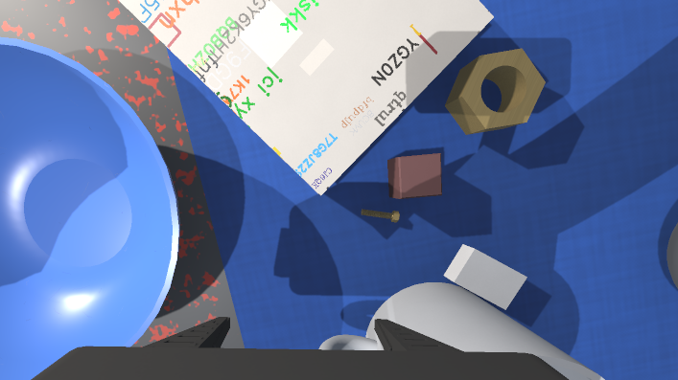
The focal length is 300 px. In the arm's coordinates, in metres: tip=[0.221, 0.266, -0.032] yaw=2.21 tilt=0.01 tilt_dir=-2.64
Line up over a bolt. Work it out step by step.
Bolt: pixel (382, 214)
Where the gripper would land: (302, 286)
Offset right in the image ≈ 0.049 m
Offset up in the image ≈ 0.048 m
Image right, in the arm's axes = (cos(yaw), sin(yaw)) = (cos(2.21), sin(2.21)) = (-0.597, 0.803)
Image up, in the arm's axes = (-sin(yaw), cos(yaw)) = (-0.803, -0.597)
Move = offset right × image right + offset up × image up = 0.049 × (-0.597, 0.803) + 0.048 × (-0.803, -0.597) = (-0.068, 0.011) m
New position = tip + move = (0.221, 0.266) + (-0.068, 0.011) = (0.153, 0.277) m
Distance to move = √((-0.068)² + 0.011²) = 0.069 m
Lined up already (within 0.02 m)? 0.069 ≥ 0.02, so no
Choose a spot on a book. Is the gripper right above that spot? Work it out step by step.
Book: pixel (314, 60)
Where the gripper would land: (302, 286)
Offset right in the image ≈ 0.005 m
Offset up in the image ≈ 0.131 m
Image right, in the arm's axes = (cos(yaw), sin(yaw)) = (cos(2.21), sin(2.21)) = (-0.597, 0.803)
Image up, in the arm's axes = (-sin(yaw), cos(yaw)) = (-0.803, -0.597)
Move = offset right × image right + offset up × image up = 0.005 × (-0.597, 0.803) + 0.131 × (-0.803, -0.597) = (-0.108, -0.074) m
New position = tip + move = (0.221, 0.266) + (-0.108, -0.074) = (0.113, 0.192) m
Distance to move = √((-0.108)² + (-0.074)²) = 0.131 m
Lined up (within 0.02 m)? 0.131 ≥ 0.02, so no
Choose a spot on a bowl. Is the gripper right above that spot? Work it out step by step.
Bowl: pixel (21, 210)
Where the gripper would land: (302, 286)
Offset right in the image ≈ -0.178 m
Offset up in the image ≈ 0.050 m
Image right, in the arm's axes = (cos(yaw), sin(yaw)) = (cos(2.21), sin(2.21)) = (-0.597, 0.803)
Image up, in the arm's axes = (-sin(yaw), cos(yaw)) = (-0.803, -0.597)
Move = offset right × image right + offset up × image up = -0.178 × (-0.597, 0.803) + 0.050 × (-0.803, -0.597) = (0.066, -0.173) m
New position = tip + move = (0.221, 0.266) + (0.066, -0.173) = (0.287, 0.093) m
Distance to move = √(0.066² + (-0.173)²) = 0.185 m
Lined up (within 0.02 m)? 0.185 ≥ 0.02, so no
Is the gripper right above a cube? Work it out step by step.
Cube: pixel (414, 176)
Where the gripper would land: (302, 286)
Offset right in the image ≈ 0.061 m
Offset up in the image ≈ 0.072 m
Image right, in the arm's axes = (cos(yaw), sin(yaw)) = (cos(2.21), sin(2.21)) = (-0.597, 0.803)
Image up, in the arm's axes = (-sin(yaw), cos(yaw)) = (-0.803, -0.597)
Move = offset right × image right + offset up × image up = 0.061 × (-0.597, 0.803) + 0.072 × (-0.803, -0.597) = (-0.094, 0.006) m
New position = tip + move = (0.221, 0.266) + (-0.094, 0.006) = (0.127, 0.272) m
Distance to move = √((-0.094)² + 0.006²) = 0.094 m
Lined up (within 0.02 m)? 0.094 ≥ 0.02, so no
